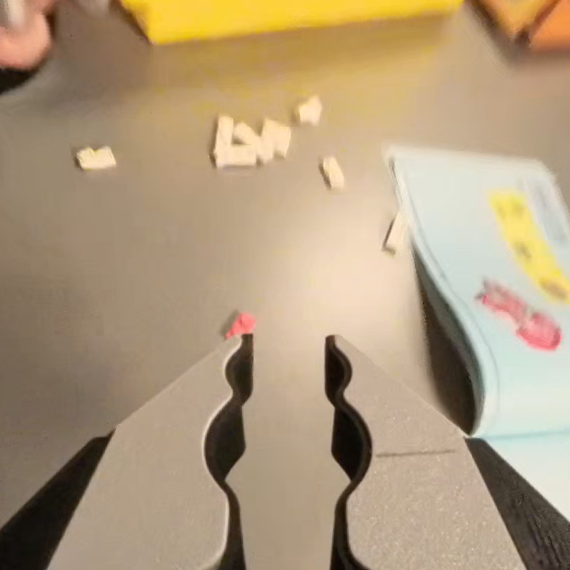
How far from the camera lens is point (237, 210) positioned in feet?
0.909

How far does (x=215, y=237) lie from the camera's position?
10.36 inches

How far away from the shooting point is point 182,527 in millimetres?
71

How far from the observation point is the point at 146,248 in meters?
0.248

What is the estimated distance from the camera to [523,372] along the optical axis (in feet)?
0.779

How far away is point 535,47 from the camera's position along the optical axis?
45.9 centimetres

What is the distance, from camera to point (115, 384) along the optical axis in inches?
8.15

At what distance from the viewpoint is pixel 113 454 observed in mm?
87
